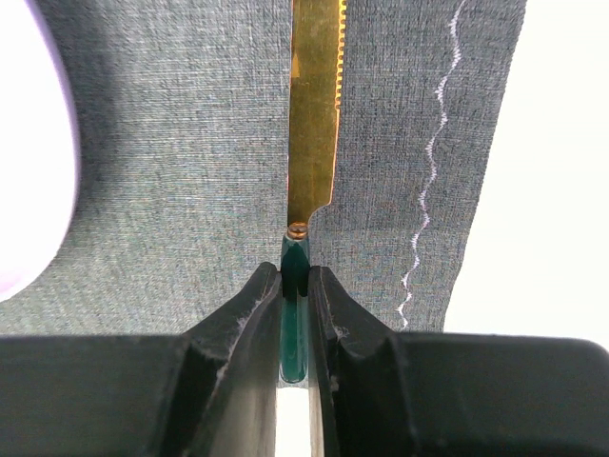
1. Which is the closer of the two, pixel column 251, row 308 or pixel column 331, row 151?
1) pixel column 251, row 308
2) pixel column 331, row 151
1
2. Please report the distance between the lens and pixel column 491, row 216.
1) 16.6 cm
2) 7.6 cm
1
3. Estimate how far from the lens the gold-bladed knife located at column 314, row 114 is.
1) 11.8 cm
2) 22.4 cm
1
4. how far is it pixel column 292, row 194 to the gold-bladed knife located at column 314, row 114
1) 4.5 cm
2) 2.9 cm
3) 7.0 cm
2
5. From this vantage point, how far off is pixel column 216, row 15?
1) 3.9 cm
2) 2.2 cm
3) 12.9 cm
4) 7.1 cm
3
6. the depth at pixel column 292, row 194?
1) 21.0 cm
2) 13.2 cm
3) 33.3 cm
2
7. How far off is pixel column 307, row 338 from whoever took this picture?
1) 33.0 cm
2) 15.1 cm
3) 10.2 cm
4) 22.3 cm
2
